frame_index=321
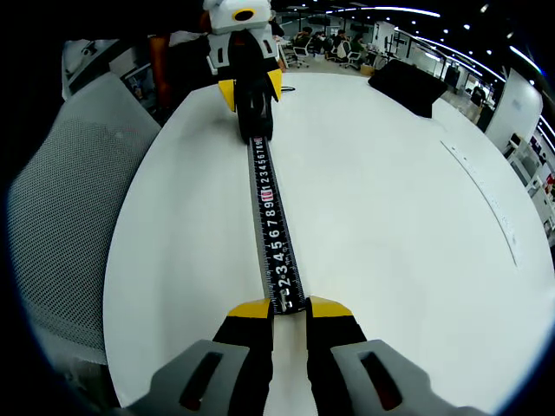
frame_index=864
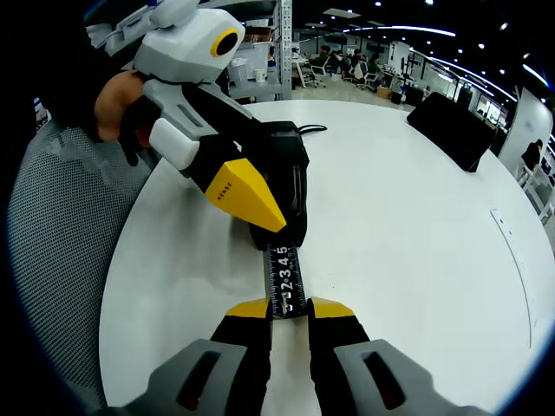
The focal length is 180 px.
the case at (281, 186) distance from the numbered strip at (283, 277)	0.062 m
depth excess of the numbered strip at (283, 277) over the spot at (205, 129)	0.027 m
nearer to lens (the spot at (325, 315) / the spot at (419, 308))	the spot at (325, 315)
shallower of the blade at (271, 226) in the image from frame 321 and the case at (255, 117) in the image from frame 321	the blade
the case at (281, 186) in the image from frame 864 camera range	0.123 m
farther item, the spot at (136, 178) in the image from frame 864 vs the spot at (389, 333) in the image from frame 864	the spot at (136, 178) in the image from frame 864
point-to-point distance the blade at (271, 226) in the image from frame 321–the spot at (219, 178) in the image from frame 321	0.097 m
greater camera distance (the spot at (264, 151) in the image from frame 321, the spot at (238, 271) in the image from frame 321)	the spot at (264, 151) in the image from frame 321
